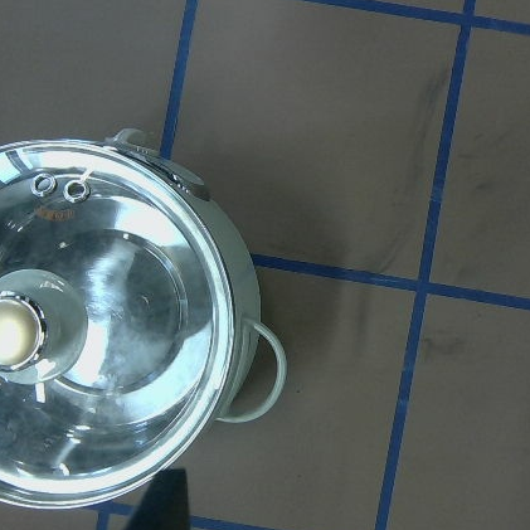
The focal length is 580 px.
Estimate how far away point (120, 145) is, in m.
0.41
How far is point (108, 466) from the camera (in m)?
0.41
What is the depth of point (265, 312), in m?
0.52
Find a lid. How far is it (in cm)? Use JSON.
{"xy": [72, 312], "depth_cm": 34.9}
